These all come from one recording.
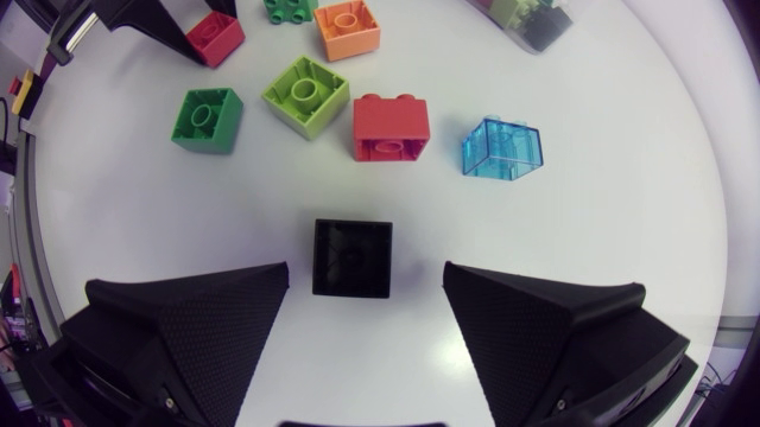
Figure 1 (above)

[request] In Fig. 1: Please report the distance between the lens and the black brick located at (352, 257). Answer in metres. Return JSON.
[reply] {"estimate_m": 0.110}
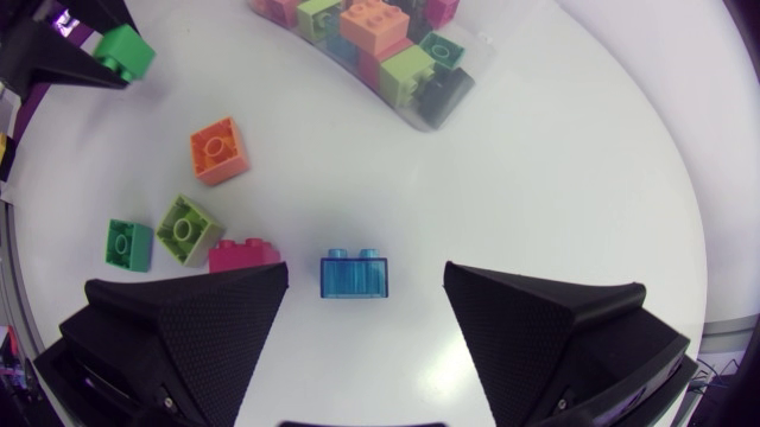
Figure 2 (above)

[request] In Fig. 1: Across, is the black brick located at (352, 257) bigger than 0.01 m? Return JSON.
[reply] {"estimate": true}
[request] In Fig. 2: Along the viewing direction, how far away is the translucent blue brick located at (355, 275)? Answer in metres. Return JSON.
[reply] {"estimate_m": 0.122}
